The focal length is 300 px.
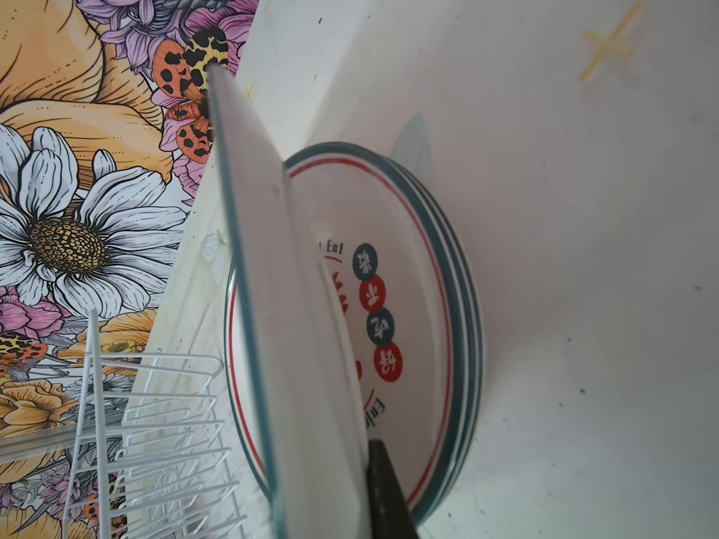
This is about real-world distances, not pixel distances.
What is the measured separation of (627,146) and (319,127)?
0.596 feet

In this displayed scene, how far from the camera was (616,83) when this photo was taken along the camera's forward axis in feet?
0.358

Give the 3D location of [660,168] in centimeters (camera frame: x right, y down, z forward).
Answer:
(9.5, -3.0, 9.9)

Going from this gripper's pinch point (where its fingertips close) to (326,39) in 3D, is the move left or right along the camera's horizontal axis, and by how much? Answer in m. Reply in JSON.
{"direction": "left", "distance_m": 0.021}

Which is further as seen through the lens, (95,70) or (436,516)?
(95,70)

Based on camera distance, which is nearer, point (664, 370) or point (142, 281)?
point (664, 370)

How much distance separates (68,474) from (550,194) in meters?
1.116

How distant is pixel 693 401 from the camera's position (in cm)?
8.9

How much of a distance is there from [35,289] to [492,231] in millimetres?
637

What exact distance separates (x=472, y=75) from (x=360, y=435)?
15.2 centimetres

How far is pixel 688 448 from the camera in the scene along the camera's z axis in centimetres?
8.9

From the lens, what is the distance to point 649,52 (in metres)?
0.104

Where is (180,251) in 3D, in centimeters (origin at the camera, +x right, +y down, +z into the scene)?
(-28.2, -2.5, 47.0)

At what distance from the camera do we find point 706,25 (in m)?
0.096

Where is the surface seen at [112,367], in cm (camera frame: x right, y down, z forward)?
(-56.1, 20.9, 66.1)

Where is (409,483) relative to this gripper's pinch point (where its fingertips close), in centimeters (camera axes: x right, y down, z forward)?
(2.2, 2.2, 2.1)

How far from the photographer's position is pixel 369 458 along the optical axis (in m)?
0.080

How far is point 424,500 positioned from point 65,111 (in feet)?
1.532

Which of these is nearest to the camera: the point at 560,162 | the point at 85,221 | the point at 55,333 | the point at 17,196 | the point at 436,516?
the point at 560,162

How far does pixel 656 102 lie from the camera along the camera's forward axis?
101 mm

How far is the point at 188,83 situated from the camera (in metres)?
0.359

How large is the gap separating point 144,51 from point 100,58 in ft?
0.133

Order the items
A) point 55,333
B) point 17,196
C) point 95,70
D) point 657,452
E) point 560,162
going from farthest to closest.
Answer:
1. point 55,333
2. point 17,196
3. point 95,70
4. point 560,162
5. point 657,452

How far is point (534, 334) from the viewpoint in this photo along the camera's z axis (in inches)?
4.67

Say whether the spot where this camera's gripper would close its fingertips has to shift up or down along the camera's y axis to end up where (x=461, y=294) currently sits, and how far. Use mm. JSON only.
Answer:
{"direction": "up", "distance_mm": 47}

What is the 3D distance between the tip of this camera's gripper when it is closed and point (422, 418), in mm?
36

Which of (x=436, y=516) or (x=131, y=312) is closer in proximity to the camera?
(x=436, y=516)
